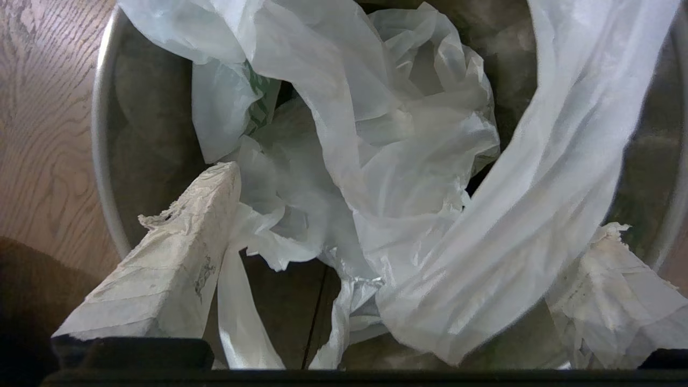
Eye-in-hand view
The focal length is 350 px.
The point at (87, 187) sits 42.7 cm from the camera.
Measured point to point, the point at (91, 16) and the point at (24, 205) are 24.7 cm apart.
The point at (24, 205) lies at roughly 43.3 cm from the camera.
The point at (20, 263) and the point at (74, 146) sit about 17.8 cm from each other.
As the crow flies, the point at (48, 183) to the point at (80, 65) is 15.1 cm.
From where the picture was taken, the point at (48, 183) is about 42.7 cm away.
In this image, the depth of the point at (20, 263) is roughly 44.8 cm.
